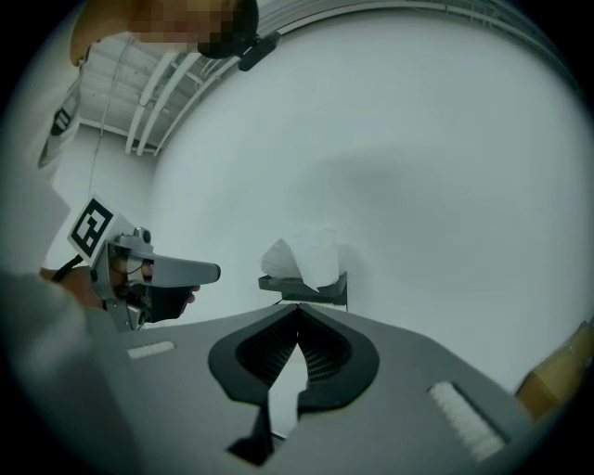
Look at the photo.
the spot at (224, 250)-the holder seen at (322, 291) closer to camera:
The holder seen at (322, 291)
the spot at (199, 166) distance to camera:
61.7 centimetres
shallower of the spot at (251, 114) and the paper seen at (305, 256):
The paper seen at (305, 256)
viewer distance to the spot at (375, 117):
27.0 centimetres
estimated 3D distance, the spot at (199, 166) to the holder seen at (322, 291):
83.7 centimetres
